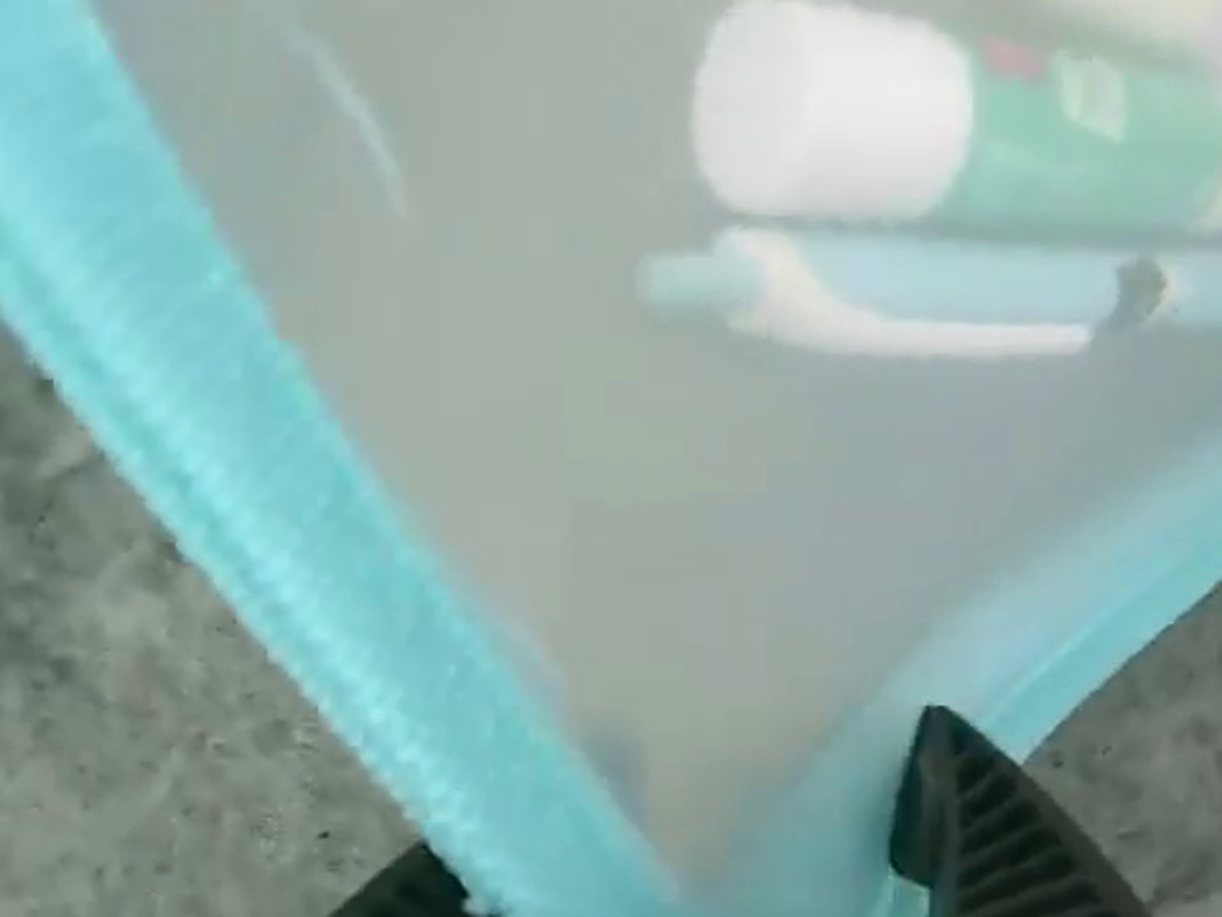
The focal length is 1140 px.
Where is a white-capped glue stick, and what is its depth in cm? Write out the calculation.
Location: (930, 113)
Endpoints: (970, 227), (981, 51)
Span in the image = sqrt((981 - 970)**2 + (227 - 51)**2) = 176 px
Real span ~ 2.4 cm
Distance = focal length * real span / span in the image = 1140 * 2.4 / 176 = 15.5 cm
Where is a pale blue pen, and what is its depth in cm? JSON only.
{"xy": [981, 284], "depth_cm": 16.8}
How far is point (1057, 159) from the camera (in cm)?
16.5
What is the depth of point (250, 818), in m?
0.18
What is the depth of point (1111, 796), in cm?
19.8
